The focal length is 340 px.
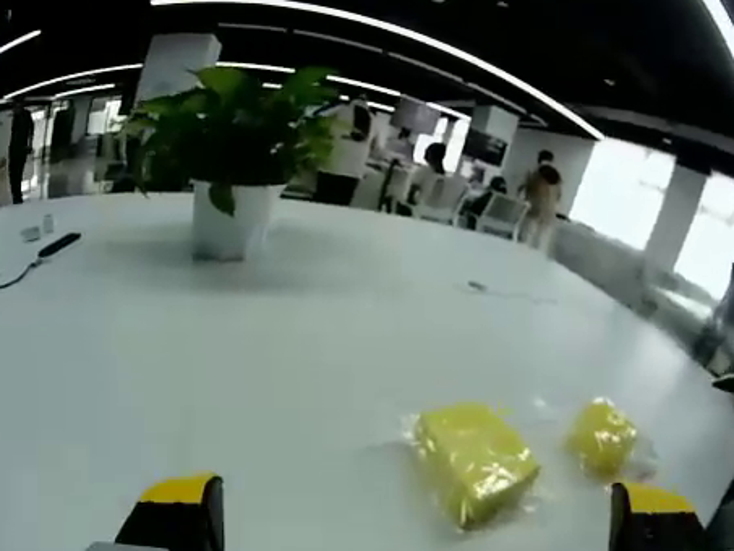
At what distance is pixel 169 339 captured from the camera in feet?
1.048

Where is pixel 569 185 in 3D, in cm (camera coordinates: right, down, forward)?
(338.1, -166.9, 503.0)

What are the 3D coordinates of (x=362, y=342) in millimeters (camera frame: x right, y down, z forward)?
(-6, 78, 397)

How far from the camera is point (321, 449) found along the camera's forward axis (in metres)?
0.240

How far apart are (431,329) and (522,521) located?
0.966 ft

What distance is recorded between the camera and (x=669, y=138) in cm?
306.8

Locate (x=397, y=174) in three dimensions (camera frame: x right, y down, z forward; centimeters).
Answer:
(29.4, -105.4, 345.3)

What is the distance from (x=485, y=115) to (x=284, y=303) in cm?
656.6

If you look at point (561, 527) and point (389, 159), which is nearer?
point (561, 527)

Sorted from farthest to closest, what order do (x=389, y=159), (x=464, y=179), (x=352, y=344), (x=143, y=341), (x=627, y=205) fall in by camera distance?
(x=627, y=205)
(x=389, y=159)
(x=464, y=179)
(x=352, y=344)
(x=143, y=341)

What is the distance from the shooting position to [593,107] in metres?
3.717

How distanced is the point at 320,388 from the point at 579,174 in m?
6.075

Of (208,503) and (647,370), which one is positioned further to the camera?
(647,370)

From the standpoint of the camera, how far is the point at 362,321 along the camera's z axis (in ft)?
1.452

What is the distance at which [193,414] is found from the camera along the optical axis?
0.790 feet

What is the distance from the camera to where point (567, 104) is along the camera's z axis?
400.7 centimetres

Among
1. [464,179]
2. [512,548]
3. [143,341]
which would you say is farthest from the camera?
[464,179]

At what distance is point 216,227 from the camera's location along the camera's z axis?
0.500 meters

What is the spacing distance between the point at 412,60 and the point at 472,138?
7.427ft

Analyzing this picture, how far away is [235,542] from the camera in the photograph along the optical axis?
15.1 cm

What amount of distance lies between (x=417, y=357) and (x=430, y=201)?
2591 mm

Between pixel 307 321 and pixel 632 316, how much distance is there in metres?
0.979

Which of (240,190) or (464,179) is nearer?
(240,190)
